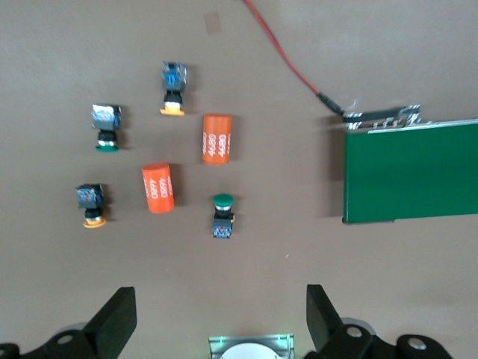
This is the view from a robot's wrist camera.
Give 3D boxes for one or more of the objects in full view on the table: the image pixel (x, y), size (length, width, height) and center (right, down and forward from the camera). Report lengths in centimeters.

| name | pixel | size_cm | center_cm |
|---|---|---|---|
| orange cylinder | [158, 186] | [8.4, 4.3, 4.3] | [-13.8, 1.1, 51.8] |

